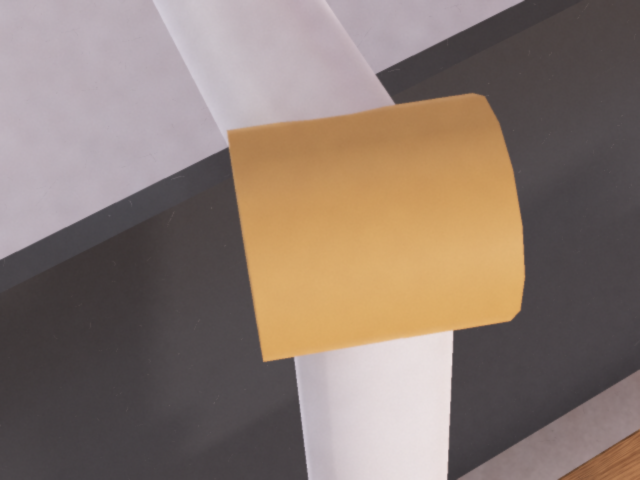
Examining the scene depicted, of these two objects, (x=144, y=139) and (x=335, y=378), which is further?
(x=144, y=139)

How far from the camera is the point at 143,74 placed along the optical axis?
209.5 cm

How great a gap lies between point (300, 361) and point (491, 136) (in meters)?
0.13

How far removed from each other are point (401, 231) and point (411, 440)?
127 millimetres

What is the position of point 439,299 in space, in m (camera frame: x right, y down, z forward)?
(0.041, 0.021, 0.407)

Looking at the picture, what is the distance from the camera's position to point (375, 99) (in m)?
0.44

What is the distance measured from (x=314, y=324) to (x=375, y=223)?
0.04 m

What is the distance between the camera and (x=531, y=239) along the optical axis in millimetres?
1078

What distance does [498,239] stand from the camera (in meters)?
0.40

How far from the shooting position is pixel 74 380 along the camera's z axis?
0.81 m

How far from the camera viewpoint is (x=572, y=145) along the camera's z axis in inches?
37.49

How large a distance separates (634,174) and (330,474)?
2.174 feet

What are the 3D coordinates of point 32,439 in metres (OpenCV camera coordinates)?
(-0.207, 0.144, 0.846)

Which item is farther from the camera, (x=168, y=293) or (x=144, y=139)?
(x=144, y=139)

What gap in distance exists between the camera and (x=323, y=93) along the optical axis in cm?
43.7

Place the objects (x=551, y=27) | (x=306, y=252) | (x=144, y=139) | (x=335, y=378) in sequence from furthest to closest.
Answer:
1. (x=144, y=139)
2. (x=551, y=27)
3. (x=335, y=378)
4. (x=306, y=252)

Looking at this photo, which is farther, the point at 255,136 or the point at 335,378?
the point at 335,378

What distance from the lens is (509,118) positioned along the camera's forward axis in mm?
848

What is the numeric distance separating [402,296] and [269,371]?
0.60 meters

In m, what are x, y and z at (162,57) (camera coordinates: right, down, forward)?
(-0.284, -0.329, 2.112)

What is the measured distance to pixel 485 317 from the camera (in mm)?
422

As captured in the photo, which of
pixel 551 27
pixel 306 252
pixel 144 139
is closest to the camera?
pixel 306 252

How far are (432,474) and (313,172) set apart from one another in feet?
0.60
